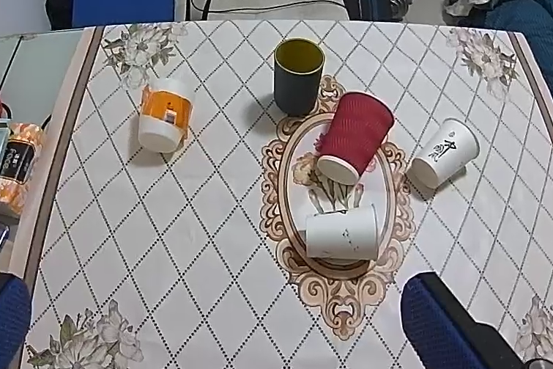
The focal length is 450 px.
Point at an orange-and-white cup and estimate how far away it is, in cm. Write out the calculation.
Pixel: (165, 113)
Edges: (159, 152), (170, 77)
Apparent span = √((170 − 159)² + (152 − 77)²) = 76 px
Real span ≈ 11.0 cm
Depth = focal length × real span / apparent span = 450 × 11.0 / 76 = 65.1 cm
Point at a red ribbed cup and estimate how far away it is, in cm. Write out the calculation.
Pixel: (359, 126)
Edges: (331, 179), (373, 97)
Apparent span = √((373 − 331)² + (179 − 97)²) = 92 px
Real span ≈ 12.8 cm
Depth = focal length × real span / apparent span = 450 × 12.8 / 92 = 62.6 cm
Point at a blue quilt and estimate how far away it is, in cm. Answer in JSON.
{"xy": [551, 7], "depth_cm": 135.0}
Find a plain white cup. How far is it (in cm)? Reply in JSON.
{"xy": [453, 143], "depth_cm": 56.8}
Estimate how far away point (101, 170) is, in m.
0.659
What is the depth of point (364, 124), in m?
0.588
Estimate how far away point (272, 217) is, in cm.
59.9
